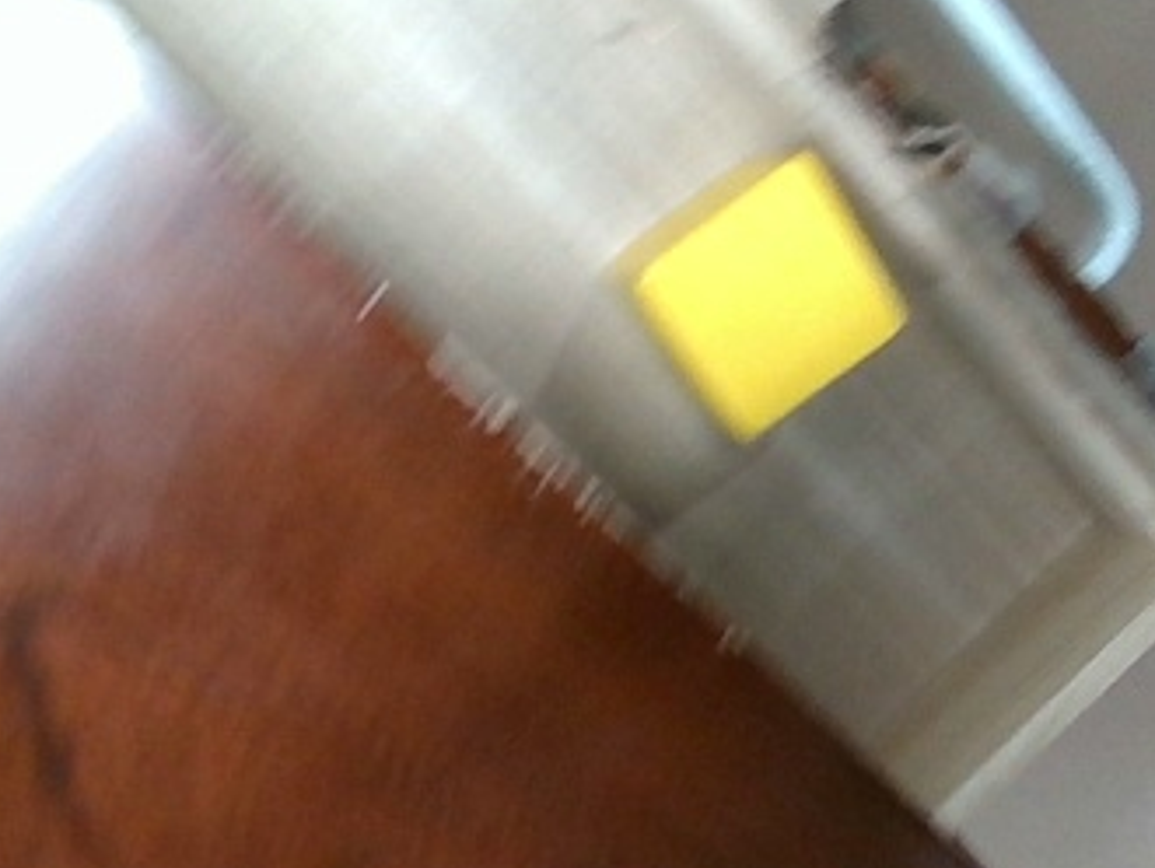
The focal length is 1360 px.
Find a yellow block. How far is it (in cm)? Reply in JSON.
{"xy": [764, 288], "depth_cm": 34.1}
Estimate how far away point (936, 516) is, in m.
0.409
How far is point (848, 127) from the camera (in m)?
0.332
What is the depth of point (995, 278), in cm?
33.9
